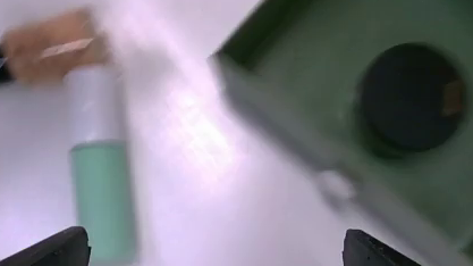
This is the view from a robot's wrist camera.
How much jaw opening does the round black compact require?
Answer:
about 5.8 centimeters
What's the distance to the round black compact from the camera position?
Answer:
about 24.3 centimeters
